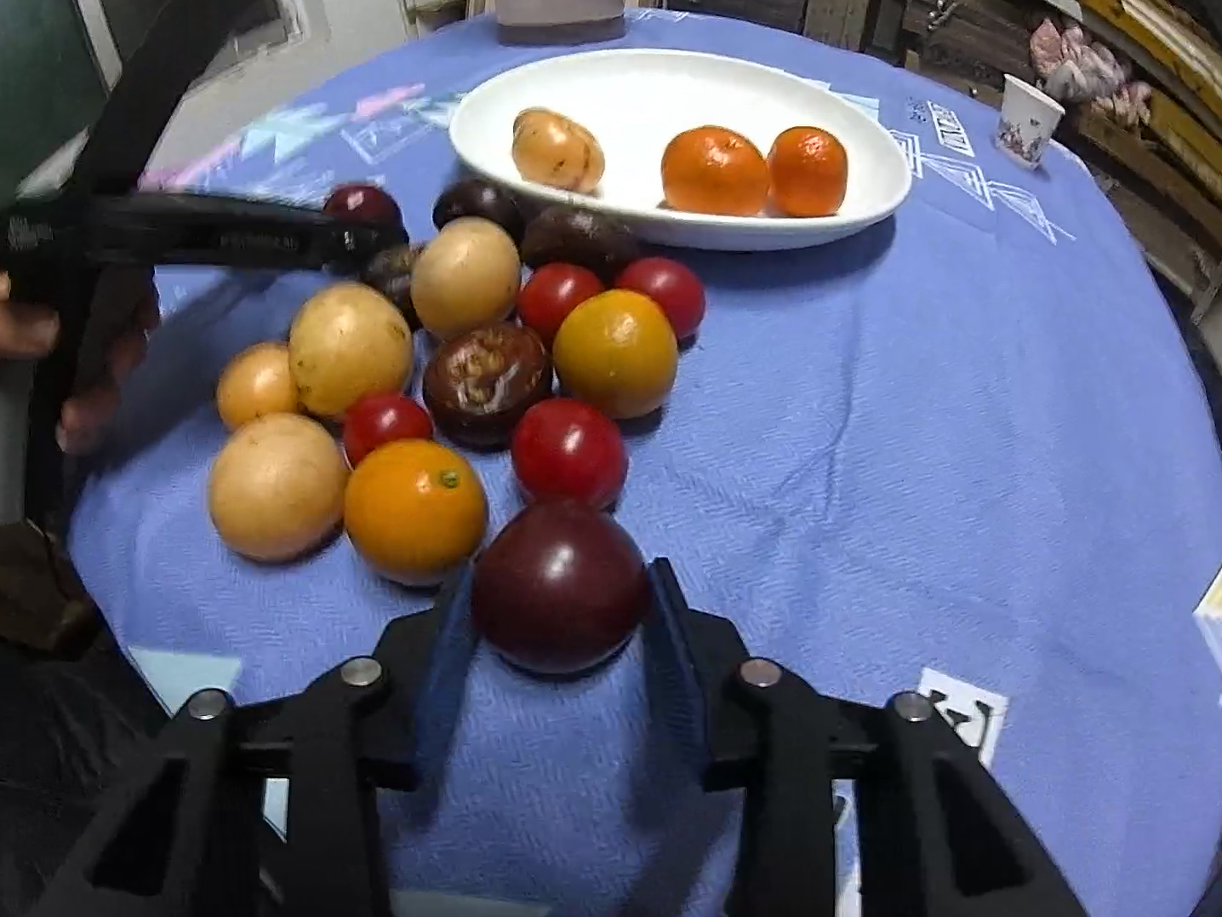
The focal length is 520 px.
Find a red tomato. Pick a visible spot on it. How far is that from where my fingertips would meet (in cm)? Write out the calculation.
Where the fingertips would meet: at (562, 589), depth ≈ 12.9 cm
Red tomato: at (568, 453), depth ≈ 13.0 cm
Ahead = object depth − fingertip depth = 13.0 − 12.9 = 0.1 cm
Right of the fingertips ≈ 0.2 cm
Down from the fingertips ≈ -3.5 cm
Total distance = √(ahead² + right² + down²) = √(0.1² + 0.2² + (-3.5)²) = 3.5 cm
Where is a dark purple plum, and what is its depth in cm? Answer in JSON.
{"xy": [560, 585], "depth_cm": 9.9}
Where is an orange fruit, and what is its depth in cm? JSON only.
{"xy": [415, 511], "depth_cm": 11.8}
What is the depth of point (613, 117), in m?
0.29
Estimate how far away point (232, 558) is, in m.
0.14
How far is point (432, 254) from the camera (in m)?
0.17
